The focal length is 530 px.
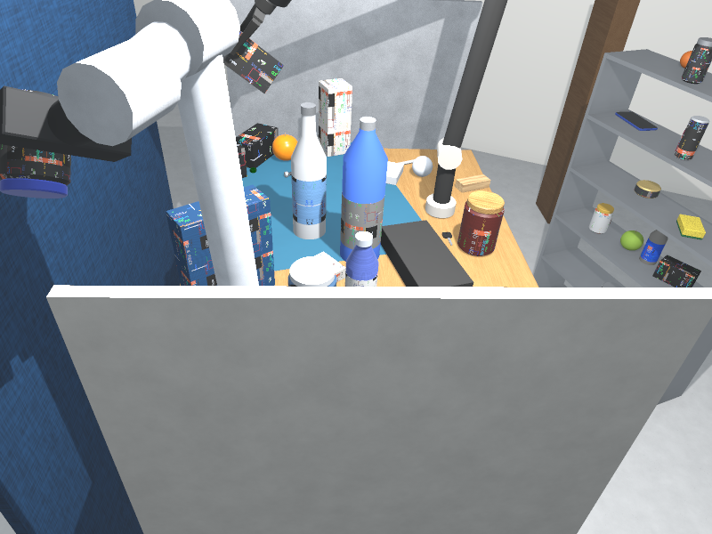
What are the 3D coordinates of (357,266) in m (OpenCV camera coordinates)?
(0.002, -0.001, 0.922)

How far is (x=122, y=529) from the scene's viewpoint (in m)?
1.296

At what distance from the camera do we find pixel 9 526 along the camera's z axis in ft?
5.225

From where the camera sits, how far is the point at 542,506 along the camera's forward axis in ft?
2.971

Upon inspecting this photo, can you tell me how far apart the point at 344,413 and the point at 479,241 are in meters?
0.587

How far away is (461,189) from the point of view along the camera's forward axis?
1.420 meters

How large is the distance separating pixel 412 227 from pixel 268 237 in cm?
36.2

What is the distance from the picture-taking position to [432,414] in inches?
28.84

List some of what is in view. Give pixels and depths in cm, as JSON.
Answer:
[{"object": "box", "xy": [422, 256], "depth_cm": 111.1}, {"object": "ball", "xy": [422, 165], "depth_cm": 144.4}, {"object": "jar", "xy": [481, 222], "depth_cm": 114.0}]

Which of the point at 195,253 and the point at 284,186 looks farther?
the point at 284,186

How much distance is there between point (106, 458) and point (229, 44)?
39.54 inches

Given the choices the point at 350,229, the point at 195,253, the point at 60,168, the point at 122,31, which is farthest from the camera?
the point at 122,31

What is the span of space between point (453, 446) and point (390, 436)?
99 millimetres

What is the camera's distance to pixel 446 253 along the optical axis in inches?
44.30

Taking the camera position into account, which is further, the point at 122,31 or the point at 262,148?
the point at 262,148

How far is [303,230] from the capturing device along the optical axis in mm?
1208

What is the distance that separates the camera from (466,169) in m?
1.532

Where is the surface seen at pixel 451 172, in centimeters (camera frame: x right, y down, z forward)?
(22.5, -22.3, 125.4)
